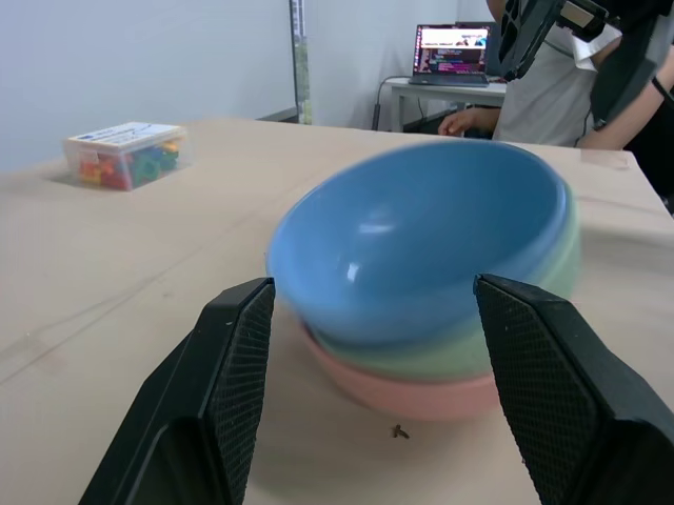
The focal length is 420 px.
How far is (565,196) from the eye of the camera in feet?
0.556

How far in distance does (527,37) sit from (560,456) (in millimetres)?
209

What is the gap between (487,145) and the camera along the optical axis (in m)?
0.231

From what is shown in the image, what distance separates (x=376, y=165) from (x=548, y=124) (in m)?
0.872

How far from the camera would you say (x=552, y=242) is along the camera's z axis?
0.155 metres

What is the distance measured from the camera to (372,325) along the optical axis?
155 millimetres

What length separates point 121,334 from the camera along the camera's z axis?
279 millimetres

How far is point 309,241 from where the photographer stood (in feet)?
0.787

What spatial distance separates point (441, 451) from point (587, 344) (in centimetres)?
14.5

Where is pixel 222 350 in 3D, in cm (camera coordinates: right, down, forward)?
(-1.9, 1.6, 6.8)

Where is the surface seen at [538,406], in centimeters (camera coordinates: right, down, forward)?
(3.5, 2.6, 7.2)

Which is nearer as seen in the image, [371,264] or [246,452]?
[246,452]

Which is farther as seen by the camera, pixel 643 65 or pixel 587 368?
pixel 643 65

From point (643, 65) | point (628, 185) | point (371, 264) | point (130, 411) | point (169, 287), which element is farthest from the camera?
point (628, 185)

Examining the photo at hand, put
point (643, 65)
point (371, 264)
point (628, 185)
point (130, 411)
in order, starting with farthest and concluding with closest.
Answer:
point (628, 185), point (371, 264), point (643, 65), point (130, 411)

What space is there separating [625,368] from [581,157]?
666 mm

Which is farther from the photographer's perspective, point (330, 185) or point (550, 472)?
point (330, 185)

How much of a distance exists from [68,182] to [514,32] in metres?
0.581

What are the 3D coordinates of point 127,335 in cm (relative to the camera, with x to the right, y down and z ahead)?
(-14.1, 5.4, 27.8)

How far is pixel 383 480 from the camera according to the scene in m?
0.180

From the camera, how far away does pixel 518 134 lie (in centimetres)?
100.5

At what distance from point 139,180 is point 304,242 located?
1.334ft

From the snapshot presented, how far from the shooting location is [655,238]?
0.371 m
